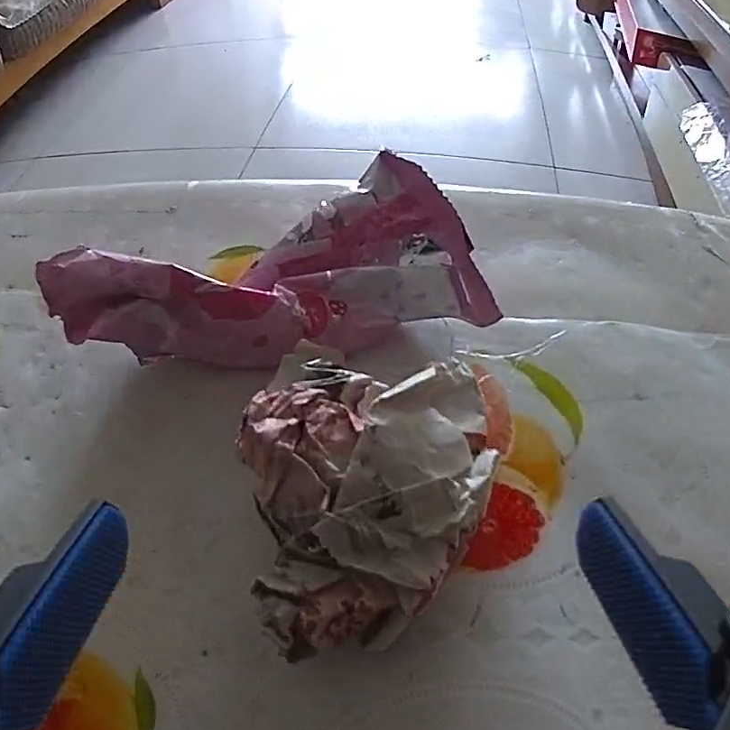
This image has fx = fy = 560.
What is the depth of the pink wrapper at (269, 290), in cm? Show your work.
True size ~ 13.0 cm
Opposite edges: (108, 341), (464, 229)
Size in the image = sqrt((464 - 108)**2 + (341 - 229)**2) = 373 px
Distance from the camera = focal length * true size / size in the image = 560 * 13.0 / 373 = 19.5 cm
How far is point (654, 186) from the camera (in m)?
0.909
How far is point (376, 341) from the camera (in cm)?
20.2
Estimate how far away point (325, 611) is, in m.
0.116
